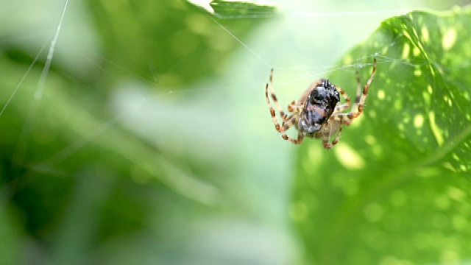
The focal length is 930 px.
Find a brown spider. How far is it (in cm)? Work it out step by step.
Pixel: (319, 110)
Edges: (274, 121), (366, 95)
Size in the image = √((366 - 274)² + (121 - 95)²) = 96 px
Real size ≈ 1.6 cm
Distance from the camera = focal length · real size / size in the image = 930 · 1.6 / 96 = 15.5 cm
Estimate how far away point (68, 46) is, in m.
0.154
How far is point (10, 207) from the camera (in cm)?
15.0
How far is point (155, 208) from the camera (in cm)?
16.1
